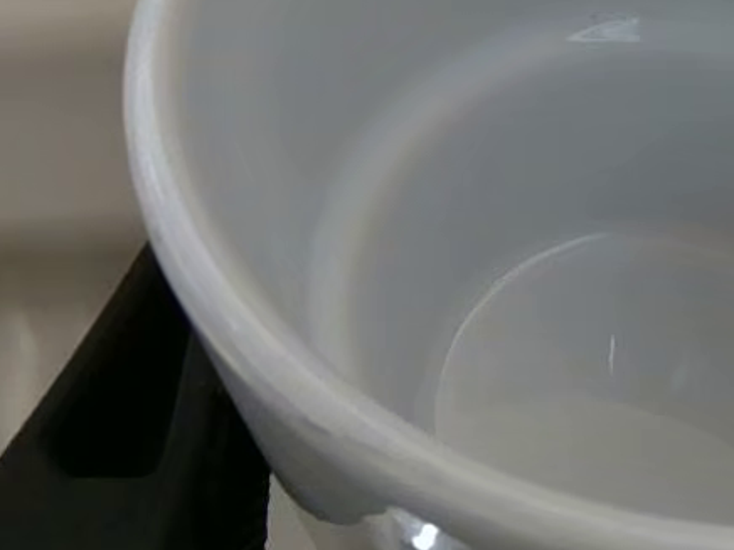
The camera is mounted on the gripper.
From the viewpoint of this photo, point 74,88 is 45.5 cm away.
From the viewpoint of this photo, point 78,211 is 50.3 cm away.
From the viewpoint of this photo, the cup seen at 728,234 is 14.6 cm away.
